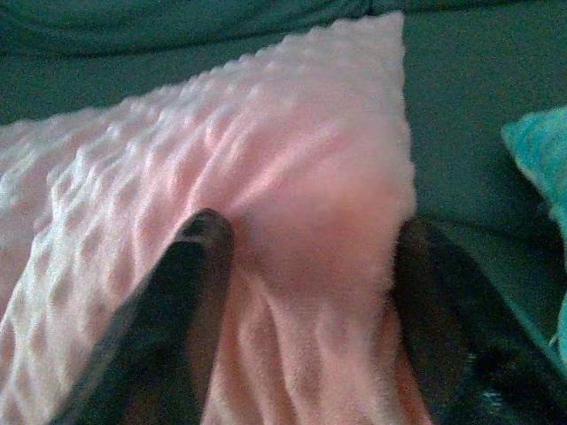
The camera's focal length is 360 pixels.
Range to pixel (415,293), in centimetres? ~7.8 cm
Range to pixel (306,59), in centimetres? ~17.5 cm
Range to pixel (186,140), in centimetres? ~13.1 cm
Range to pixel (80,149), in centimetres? ~17.2 cm
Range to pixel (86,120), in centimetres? ~19.8 cm
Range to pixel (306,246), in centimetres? ~9.5 cm
